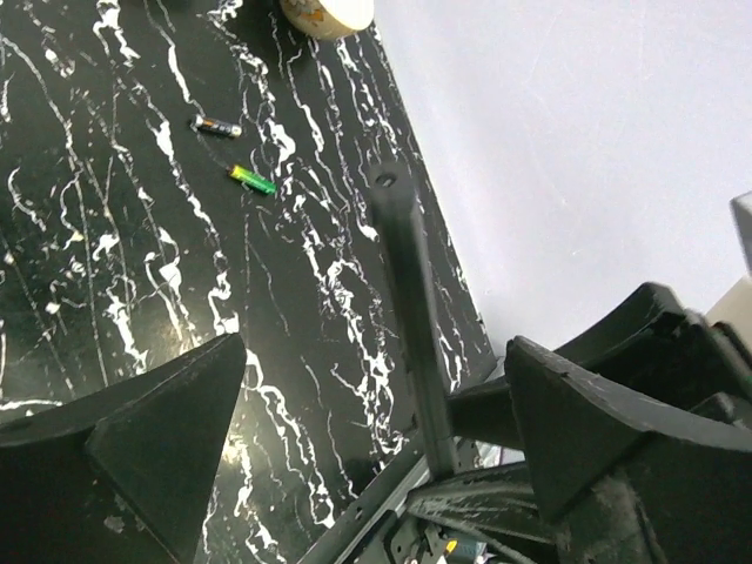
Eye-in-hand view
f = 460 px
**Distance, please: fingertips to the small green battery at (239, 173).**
About 0.302 m

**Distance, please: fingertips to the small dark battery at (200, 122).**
About 0.314 m

